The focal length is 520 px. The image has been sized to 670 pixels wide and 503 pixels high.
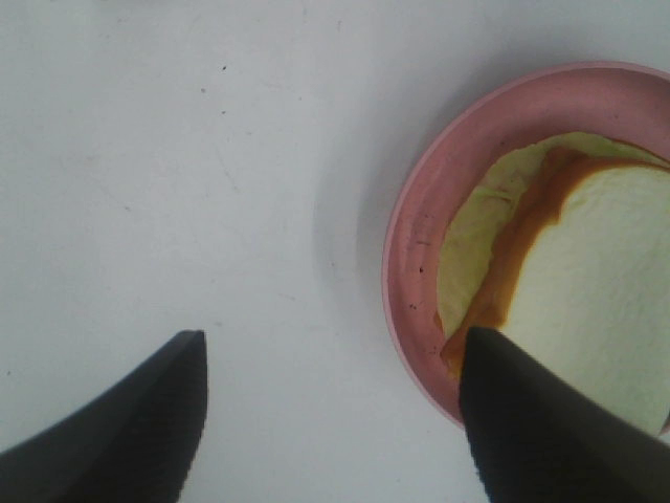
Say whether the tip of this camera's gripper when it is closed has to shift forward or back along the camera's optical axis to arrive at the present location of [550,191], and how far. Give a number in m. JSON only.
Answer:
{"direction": "forward", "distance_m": 0.135}

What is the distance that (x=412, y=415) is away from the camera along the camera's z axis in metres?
0.320

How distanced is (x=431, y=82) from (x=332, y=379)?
0.181m

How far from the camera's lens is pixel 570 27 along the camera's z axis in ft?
0.946

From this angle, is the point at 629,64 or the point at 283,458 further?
the point at 283,458

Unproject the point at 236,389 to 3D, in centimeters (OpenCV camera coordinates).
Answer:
(-5.8, 9.4, 31.2)

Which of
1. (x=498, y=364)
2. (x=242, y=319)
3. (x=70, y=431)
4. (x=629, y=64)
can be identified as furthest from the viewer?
(x=242, y=319)

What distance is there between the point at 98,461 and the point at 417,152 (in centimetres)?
25.1

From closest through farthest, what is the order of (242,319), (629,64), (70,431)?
(70,431)
(629,64)
(242,319)

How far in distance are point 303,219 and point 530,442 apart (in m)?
0.220

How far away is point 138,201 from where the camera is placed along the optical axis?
0.291 m

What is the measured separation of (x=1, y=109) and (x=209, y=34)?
0.118 metres

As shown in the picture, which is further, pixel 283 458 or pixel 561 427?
pixel 283 458

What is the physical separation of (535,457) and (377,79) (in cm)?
23.4

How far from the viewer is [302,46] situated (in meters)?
0.282

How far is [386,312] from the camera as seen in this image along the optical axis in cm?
28.0

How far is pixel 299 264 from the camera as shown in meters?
0.302

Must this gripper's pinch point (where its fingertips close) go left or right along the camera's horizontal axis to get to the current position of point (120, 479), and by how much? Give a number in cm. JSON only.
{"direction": "left", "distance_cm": 3.0}

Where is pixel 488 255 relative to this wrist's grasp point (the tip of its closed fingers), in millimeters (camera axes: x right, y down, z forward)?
(82, -19, 158)

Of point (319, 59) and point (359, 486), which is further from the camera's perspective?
point (359, 486)

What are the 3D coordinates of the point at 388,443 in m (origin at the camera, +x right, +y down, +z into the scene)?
(0.034, 0.130, 0.322)

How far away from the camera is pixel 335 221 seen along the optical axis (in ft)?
0.980

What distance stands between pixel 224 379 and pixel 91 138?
6.10 inches

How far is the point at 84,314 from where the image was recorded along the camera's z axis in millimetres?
300

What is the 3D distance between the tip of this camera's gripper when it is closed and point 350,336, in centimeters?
19.3

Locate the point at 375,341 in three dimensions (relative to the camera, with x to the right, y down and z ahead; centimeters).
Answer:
(2.4, 6.5, 31.1)

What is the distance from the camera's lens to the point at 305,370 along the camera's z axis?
0.312m
